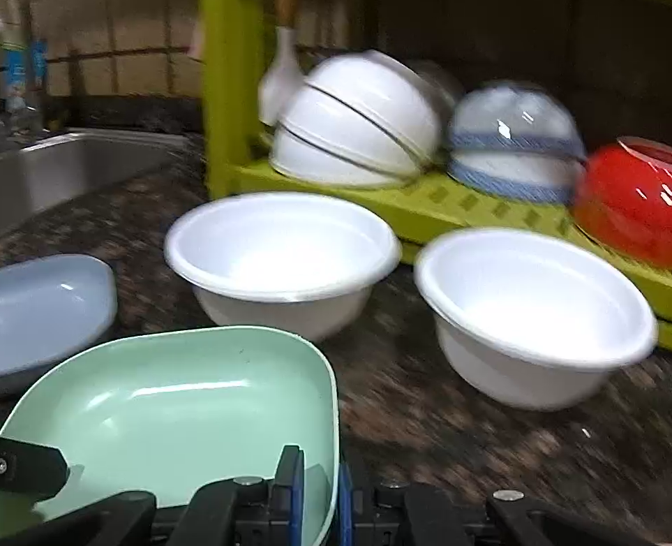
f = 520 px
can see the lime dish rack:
Yes.
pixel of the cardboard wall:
Not in frame.
